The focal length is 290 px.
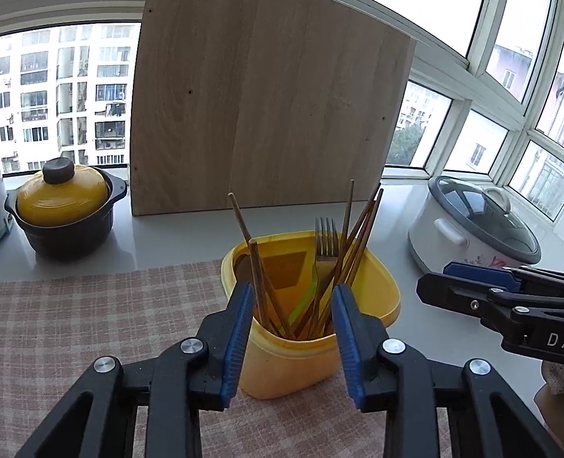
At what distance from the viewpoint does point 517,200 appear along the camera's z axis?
121.7cm

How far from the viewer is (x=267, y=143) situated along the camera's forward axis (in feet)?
1.651

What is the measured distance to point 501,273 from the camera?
160 millimetres

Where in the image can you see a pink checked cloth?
(51, 344)

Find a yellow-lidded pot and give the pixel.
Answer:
[63,206]

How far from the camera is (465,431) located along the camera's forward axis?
0.167 feet

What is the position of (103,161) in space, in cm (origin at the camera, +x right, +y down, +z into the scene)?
(-36.3, -13.3, 50.5)

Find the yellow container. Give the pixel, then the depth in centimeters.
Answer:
(313, 353), 18.5 centimeters

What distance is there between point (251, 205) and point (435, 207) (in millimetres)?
339

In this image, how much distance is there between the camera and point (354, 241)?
291 mm

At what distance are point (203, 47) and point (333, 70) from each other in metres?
0.241

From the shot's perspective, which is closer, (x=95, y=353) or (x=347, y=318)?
(x=347, y=318)

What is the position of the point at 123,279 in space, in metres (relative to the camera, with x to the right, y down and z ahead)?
(-0.211, 0.069, 0.346)

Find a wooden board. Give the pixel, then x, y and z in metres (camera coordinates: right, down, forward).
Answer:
(261, 106), at (-0.036, -0.204, 0.459)

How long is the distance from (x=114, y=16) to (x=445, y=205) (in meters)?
0.632

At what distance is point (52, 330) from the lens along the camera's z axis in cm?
25.1

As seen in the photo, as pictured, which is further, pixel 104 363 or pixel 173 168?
pixel 173 168

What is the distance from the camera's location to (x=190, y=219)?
48.8 cm

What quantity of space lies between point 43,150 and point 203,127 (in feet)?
1.139

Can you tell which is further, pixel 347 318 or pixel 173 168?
pixel 173 168

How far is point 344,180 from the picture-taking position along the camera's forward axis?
63.4cm
